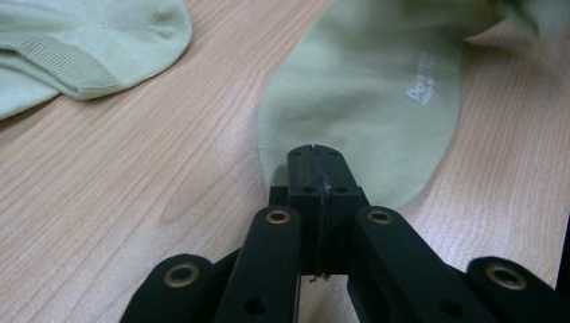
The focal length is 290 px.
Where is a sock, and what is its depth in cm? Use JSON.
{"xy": [363, 96], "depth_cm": 11.4}
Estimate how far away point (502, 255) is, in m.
0.102
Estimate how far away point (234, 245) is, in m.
0.104
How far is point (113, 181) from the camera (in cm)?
11.6
